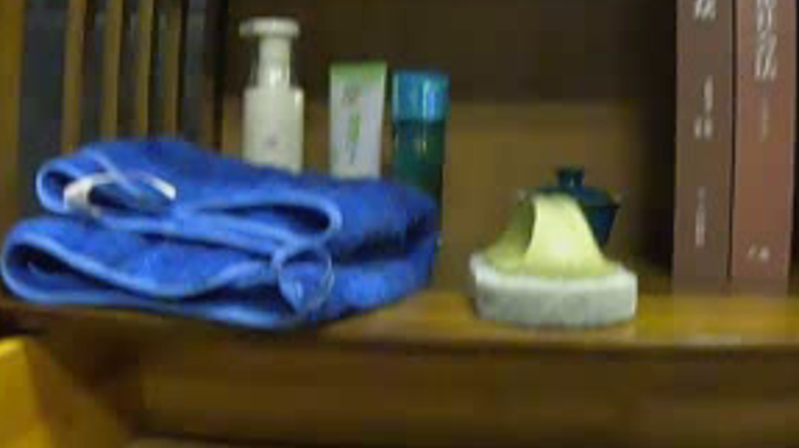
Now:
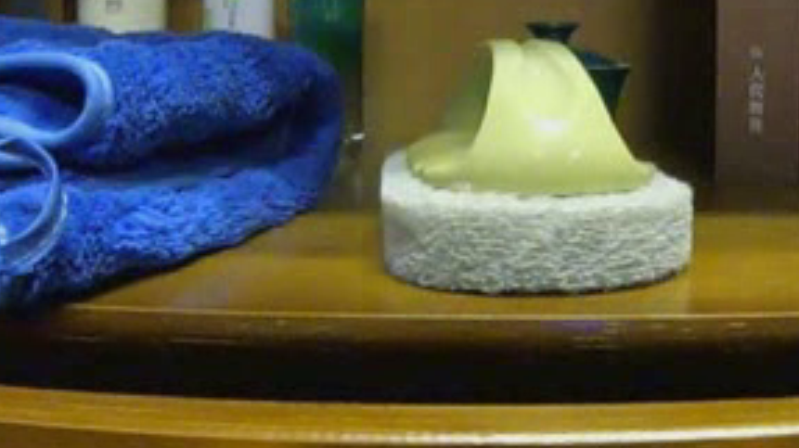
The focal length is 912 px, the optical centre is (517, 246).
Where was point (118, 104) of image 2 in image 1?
[344, 227]
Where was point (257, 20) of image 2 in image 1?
[370, 157]
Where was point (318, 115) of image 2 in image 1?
[425, 231]
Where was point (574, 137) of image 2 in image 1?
[577, 254]
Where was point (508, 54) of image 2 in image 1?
[540, 203]
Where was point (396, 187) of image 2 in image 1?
[482, 273]
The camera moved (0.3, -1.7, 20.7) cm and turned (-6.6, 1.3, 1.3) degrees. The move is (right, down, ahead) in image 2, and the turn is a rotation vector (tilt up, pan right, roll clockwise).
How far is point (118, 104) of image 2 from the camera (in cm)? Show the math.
Match in image 1: (344, 227)
Lens distortion: too large to triangulate
Depth ≈ 19.2 cm
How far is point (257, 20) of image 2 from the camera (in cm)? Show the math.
Match in image 1: (370, 157)
Lens distortion: too large to triangulate
Depth ≈ 41.3 cm
